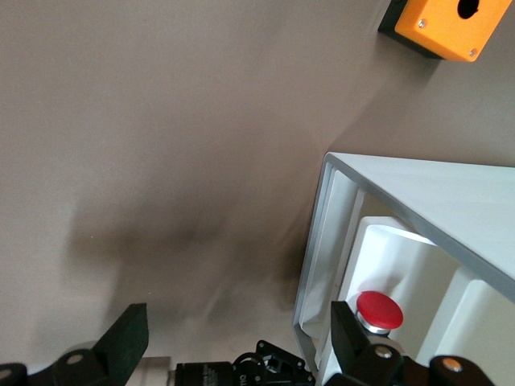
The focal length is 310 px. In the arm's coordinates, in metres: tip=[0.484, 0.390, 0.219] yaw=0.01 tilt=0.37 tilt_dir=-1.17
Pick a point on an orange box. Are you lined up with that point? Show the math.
Orange box: at (438, 24)
Where the gripper would land: (219, 163)
Gap right in the picture ≈ 0.199 m
Gap up in the picture ≈ 0.138 m
Picture right, in the arm's axes = (cos(yaw), sin(yaw)) = (cos(0.01), sin(0.01)) = (1.000, 0.010)
Picture up, in the arm's axes = (-sin(yaw), cos(yaw)) = (-0.010, 1.000)
Move = gap right · picture right + gap up · picture up = 0.199 · (1.000, 0.010) + 0.138 · (-0.010, 1.000) = (0.198, 0.140) m
Goal = tip + move = (0.484, 0.390) + (0.198, 0.140) = (0.682, 0.530) m
Distance to move = √(0.198² + 0.140²) = 0.242 m
Lined up (within 0.02 m)? 0.242 ≥ 0.02, so no
